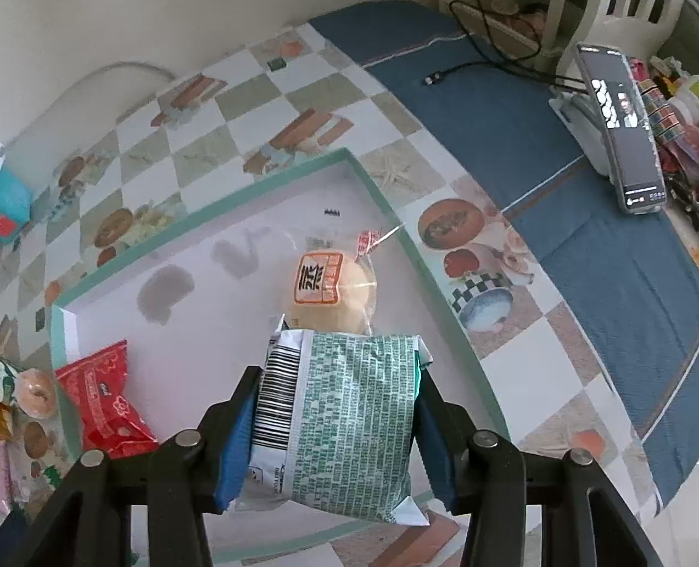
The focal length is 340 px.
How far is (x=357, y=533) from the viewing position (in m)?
0.17

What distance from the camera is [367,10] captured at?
0.38 metres

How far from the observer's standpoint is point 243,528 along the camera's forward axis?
0.564ft

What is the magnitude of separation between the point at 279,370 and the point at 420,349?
4.6 cm

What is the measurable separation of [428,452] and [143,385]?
21.9 cm

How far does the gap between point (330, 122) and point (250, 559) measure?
358mm

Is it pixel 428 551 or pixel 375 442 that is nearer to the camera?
pixel 375 442

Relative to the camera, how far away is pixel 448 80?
29.8 cm

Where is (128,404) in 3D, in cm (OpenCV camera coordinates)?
(-14.9, 8.2, 18.3)

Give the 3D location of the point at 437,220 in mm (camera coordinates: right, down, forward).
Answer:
(65, -46, 241)

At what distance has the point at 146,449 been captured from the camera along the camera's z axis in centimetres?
18.3

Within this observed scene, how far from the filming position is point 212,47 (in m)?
0.35

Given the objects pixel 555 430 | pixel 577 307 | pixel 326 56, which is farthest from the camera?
pixel 326 56

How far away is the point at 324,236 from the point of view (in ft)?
0.79

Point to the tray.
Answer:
(436, 283)

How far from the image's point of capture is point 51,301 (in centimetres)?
25.1

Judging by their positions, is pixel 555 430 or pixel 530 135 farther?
pixel 530 135

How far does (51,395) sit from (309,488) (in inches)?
11.47
